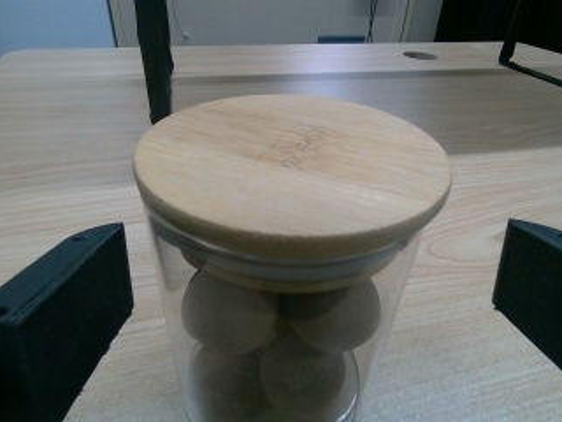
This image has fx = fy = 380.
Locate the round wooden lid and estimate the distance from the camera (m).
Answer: column 292, row 167, 0.08 m
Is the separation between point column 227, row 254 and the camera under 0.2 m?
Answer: Yes
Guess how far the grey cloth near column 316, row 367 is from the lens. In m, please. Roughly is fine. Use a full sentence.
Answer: I can't spot any grey cloth.
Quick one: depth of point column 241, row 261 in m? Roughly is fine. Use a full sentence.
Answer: In this image, the depth of point column 241, row 261 is roughly 0.07 m.
